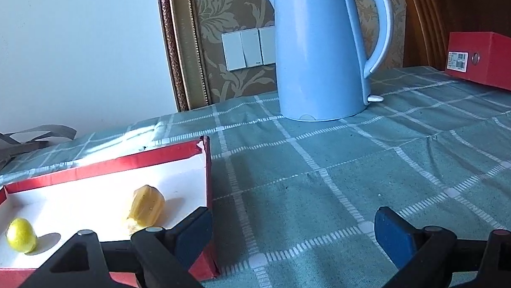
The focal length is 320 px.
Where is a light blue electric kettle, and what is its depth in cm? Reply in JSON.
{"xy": [322, 46], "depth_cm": 45.6}
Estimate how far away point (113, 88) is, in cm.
68.2
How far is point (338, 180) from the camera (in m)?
0.309
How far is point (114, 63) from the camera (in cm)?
66.6
